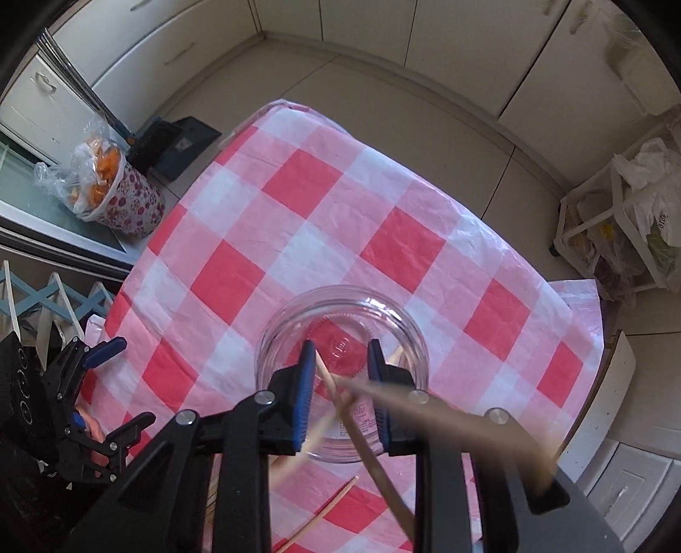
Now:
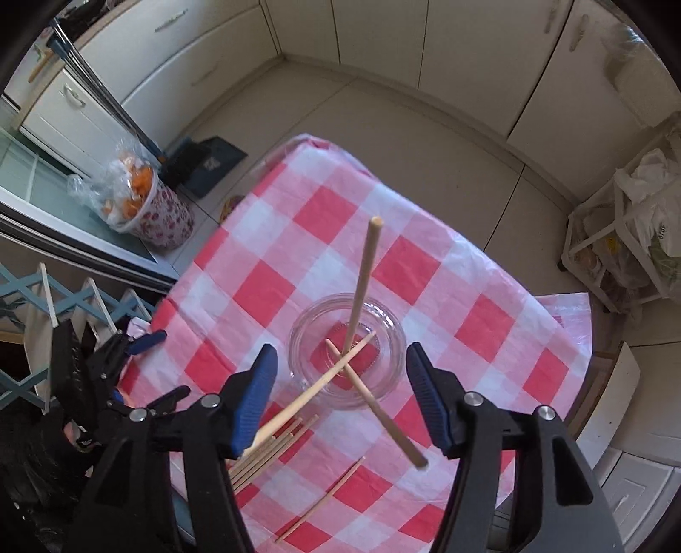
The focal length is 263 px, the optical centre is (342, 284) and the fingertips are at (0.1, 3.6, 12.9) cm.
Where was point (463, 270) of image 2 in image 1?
[472, 250]
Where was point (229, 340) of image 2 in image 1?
[188, 340]
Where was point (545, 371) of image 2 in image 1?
[560, 368]
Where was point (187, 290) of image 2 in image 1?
[141, 280]
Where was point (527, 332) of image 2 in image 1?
[543, 323]
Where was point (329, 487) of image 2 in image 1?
[318, 509]
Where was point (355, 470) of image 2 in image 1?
[347, 491]
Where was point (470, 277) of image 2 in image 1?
[481, 259]
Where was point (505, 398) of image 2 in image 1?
[518, 400]
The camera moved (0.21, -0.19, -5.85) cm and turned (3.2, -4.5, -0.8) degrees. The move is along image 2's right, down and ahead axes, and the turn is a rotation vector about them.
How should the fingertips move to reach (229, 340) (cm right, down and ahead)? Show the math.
In image 1: (188, 340)
Lens distortion: too large to triangulate
Depth ≈ 27.5 cm
Right of the camera ≈ -12.9 cm
Down from the camera ≈ 6.3 cm
Offset = (right, down, depth) - fingertips = (-12.9, 6.3, 27.5) - (0.1, 3.6, 12.9) = (-13.0, 2.7, 14.6) cm
Between the fingers? no
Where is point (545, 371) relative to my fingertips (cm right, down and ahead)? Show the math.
In image 1: (560, 368)
Lens distortion: too large to triangulate
Depth ≈ 22.7 cm
Right of the camera ≈ 23.8 cm
Down from the camera ≈ 10.2 cm
Offset = (right, down, depth) - fingertips = (23.8, 10.2, 22.7) - (0.1, 3.6, 12.9) = (23.7, 6.6, 9.8) cm
Between the fingers? no
